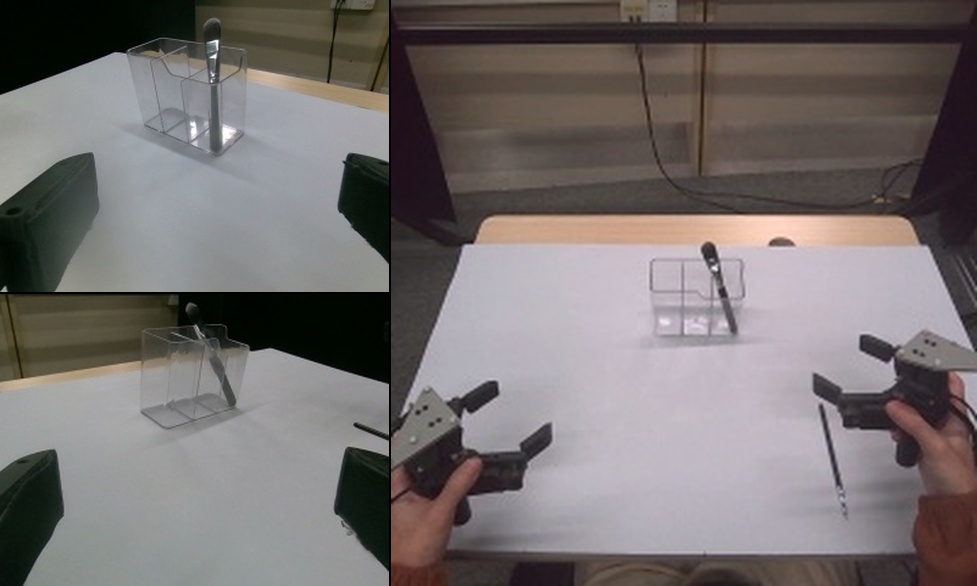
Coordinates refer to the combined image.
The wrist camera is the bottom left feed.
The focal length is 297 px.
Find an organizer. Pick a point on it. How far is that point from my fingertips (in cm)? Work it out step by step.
Where the fingertips would meet: pixel (194, 461), depth ~ 11.4 cm
Organizer: pixel (190, 374), depth ~ 32.5 cm
Forward = object depth - fingertip depth = 32.5 - 11.4 = 21.1 cm
Right of the fingertips ~ 1.3 cm
Down from the fingertips ~ -8.2 cm
Total distance = sqrt(forward**2 + right**2 + down**2) = sqrt(21.1**2 + 1.3**2 + (-8.2)**2) = 22.7 cm
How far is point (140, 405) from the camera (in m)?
0.40
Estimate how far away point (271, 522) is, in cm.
23.5
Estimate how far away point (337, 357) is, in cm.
100.9
